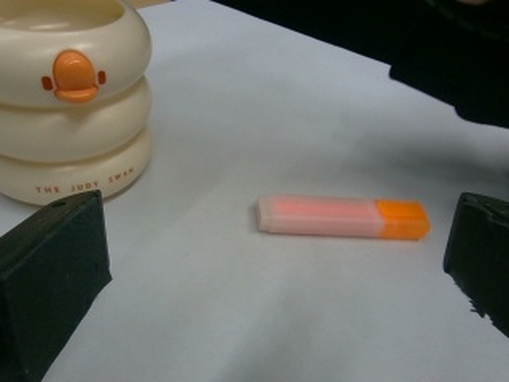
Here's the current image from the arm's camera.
How much length does the orange marker at 293,215 have? Roughly is fine.
Answer: 12 cm
What distance is the orange marker at 293,215 from the camera at? Roughly is fine.
Answer: 21 cm
